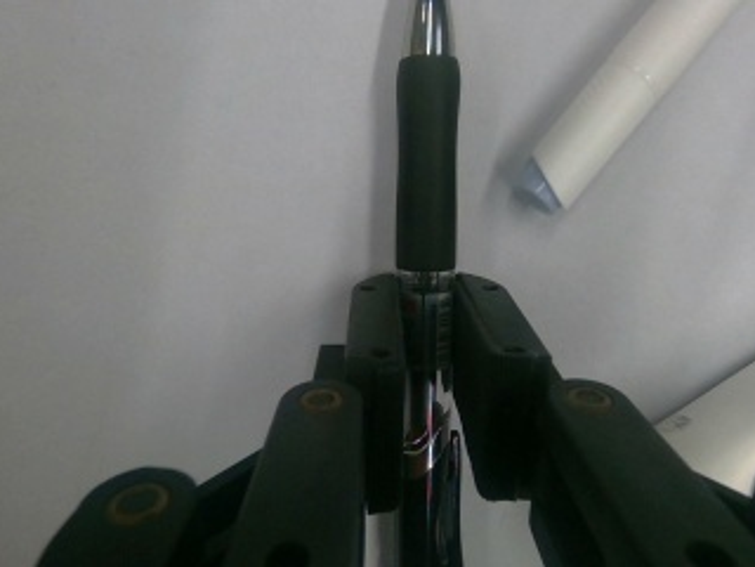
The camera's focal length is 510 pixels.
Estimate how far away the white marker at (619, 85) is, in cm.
9.9
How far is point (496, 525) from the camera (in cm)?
11.4
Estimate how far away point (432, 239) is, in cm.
8.3
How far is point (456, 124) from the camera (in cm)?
8.1
